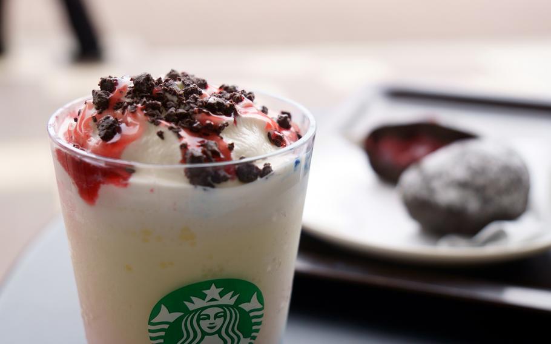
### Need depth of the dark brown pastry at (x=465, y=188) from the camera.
Maybe 55.3 cm.

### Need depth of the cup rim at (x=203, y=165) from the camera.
Maybe 33.1 cm.

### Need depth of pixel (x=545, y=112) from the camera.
Maybe 75.4 cm.

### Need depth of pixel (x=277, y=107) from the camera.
Maybe 40.5 cm.

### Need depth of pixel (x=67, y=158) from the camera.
Maybe 34.7 cm.

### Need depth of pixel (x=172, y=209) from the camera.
Maybe 33.8 cm.

